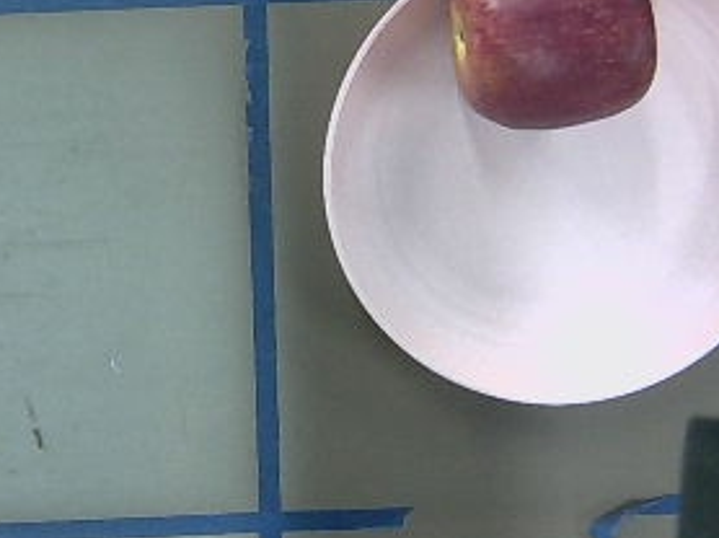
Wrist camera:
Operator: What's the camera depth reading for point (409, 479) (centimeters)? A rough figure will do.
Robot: Depth: 56 centimetres.
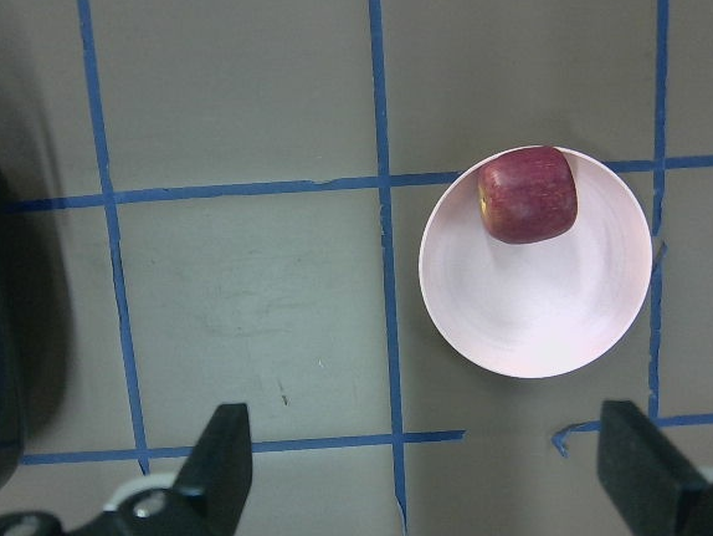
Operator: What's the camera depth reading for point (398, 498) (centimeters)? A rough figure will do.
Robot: Depth: 55 centimetres.
